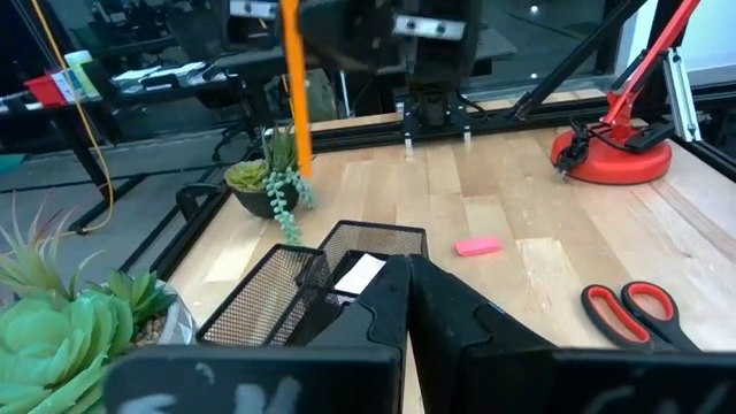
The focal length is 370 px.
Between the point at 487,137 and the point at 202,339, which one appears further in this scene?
the point at 487,137

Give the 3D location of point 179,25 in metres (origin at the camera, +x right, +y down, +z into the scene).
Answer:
(-1.564, -1.511, 3.013)

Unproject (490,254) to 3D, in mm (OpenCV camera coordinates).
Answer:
(133, 49, 416)

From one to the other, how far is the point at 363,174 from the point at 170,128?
350.8 centimetres

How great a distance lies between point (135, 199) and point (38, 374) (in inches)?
108.18

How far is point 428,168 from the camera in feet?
1.976

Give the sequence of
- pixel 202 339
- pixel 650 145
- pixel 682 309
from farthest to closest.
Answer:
pixel 650 145
pixel 682 309
pixel 202 339

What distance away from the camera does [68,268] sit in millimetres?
1930

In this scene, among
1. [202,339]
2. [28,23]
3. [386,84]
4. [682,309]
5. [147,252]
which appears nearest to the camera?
[202,339]

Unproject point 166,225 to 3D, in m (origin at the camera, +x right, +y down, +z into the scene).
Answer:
(-1.185, 0.087, 2.138)

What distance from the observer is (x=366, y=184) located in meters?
0.591

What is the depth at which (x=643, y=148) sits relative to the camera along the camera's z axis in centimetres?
47.7

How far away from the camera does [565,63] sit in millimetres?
595

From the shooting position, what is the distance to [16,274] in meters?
0.220

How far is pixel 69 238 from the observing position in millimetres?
2205

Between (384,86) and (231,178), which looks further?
(384,86)

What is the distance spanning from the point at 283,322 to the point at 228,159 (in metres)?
2.841

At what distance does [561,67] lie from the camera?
23.63 inches

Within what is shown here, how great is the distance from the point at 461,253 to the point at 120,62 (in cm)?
386.6

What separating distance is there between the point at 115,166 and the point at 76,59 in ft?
4.995

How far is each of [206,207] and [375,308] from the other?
22.74 inches

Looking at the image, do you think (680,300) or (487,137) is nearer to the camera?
(680,300)

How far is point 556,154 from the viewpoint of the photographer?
54.1 centimetres
